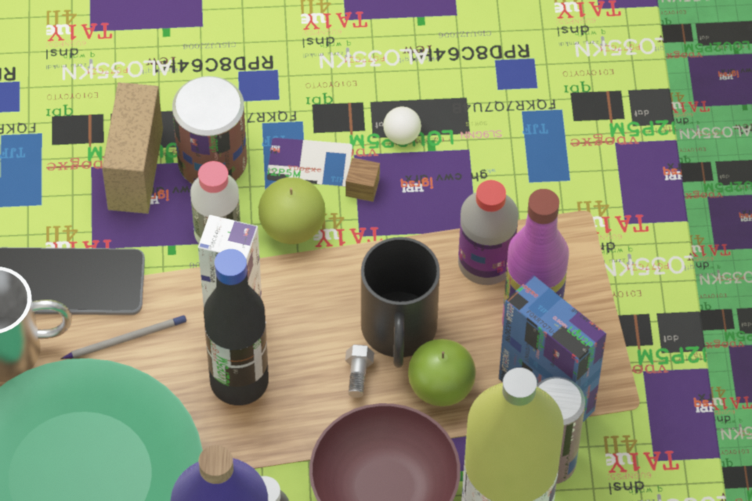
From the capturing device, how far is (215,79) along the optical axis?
292.9 cm

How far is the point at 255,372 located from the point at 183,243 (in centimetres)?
21.1

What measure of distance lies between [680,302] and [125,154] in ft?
1.941

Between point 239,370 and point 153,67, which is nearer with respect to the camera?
point 239,370

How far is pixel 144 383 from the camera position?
9.334ft

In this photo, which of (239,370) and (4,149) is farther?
(4,149)

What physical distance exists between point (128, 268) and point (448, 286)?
331 millimetres

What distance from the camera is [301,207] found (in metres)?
2.904

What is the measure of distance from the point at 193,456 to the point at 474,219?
36.8cm

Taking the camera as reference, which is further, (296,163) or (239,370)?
(296,163)

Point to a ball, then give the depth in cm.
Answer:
[402, 125], 298.9 cm

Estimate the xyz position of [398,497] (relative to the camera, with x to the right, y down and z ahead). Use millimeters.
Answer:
(22, 244, 2796)

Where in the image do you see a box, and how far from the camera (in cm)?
[551, 340], 271.6 cm

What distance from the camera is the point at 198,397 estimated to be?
2.858 metres

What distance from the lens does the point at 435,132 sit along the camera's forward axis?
3.028m

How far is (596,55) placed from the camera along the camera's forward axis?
3.082 meters

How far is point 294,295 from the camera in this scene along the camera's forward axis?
2920 mm

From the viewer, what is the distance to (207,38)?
3.091 metres

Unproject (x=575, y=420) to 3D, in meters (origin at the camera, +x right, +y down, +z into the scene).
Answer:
(0.190, 0.163, 2.702)
